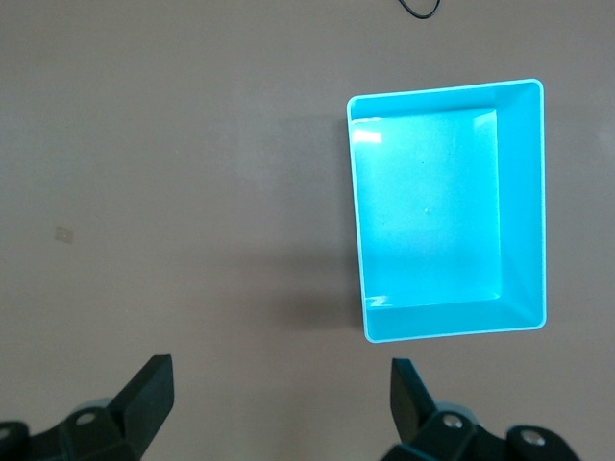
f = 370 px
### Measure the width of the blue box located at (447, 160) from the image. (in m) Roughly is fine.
About 0.25 m

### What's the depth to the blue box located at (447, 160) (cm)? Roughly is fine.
About 56 cm

